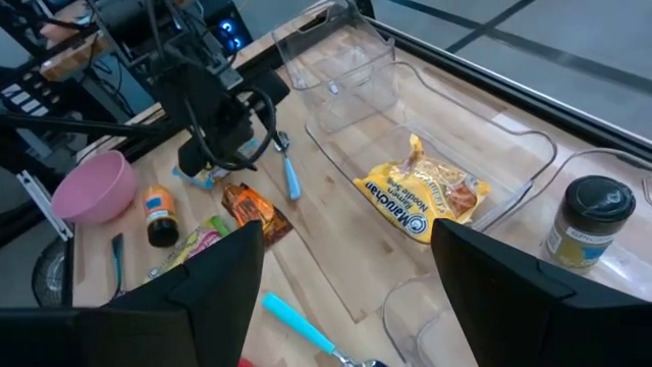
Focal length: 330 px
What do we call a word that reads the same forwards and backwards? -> A word that reads the same in both directions is called a palindrome.
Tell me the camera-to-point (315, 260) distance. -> Around 434 millimetres.
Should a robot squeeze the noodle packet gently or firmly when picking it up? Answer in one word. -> Gently
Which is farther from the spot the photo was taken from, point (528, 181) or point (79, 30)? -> Point (79, 30) is farther.
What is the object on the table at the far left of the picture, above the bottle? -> A pink bowl
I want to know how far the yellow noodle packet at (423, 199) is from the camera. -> It's roughly 380 millimetres from the lens.
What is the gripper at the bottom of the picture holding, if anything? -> The gripper is open and isn't holding anything.
